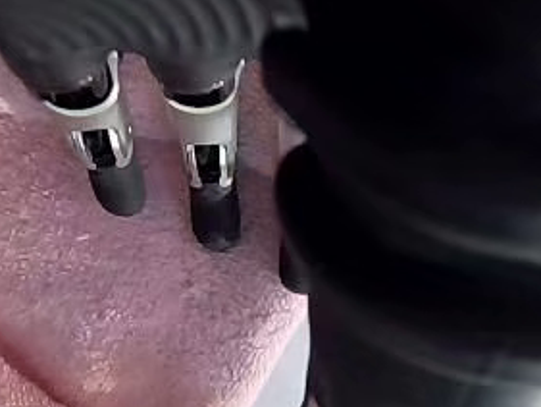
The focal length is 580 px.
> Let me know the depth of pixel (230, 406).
19.3 centimetres or so.
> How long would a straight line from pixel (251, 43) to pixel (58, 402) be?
Roughly 14.7 centimetres in a straight line.
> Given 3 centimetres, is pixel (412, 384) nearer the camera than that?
no
